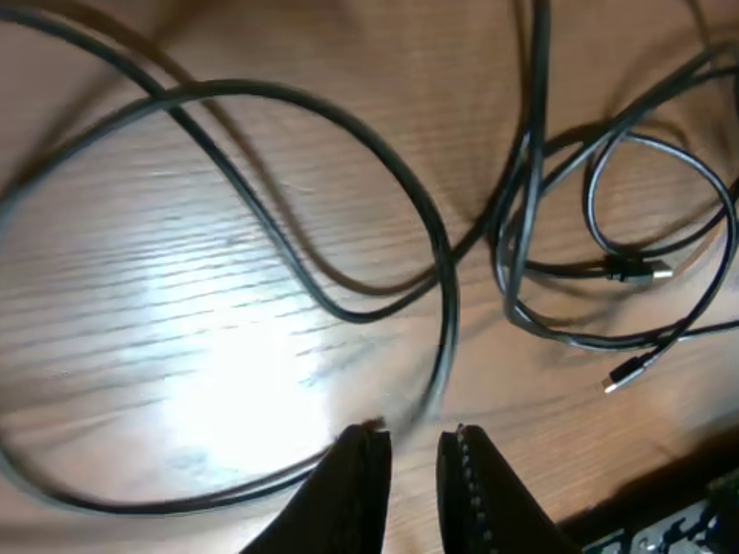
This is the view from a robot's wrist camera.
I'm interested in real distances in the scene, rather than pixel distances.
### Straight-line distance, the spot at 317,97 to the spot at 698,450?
approximately 15.9 inches

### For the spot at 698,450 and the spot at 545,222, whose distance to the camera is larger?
the spot at 698,450

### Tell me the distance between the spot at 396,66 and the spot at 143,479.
approximately 7.8 inches

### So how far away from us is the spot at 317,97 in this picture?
approximately 7.1 inches

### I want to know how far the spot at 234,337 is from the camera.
approximately 8.2 inches

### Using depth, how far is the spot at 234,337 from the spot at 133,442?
approximately 2.4 inches

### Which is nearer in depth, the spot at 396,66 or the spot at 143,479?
the spot at 396,66

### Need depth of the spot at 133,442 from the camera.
approximately 8.4 inches

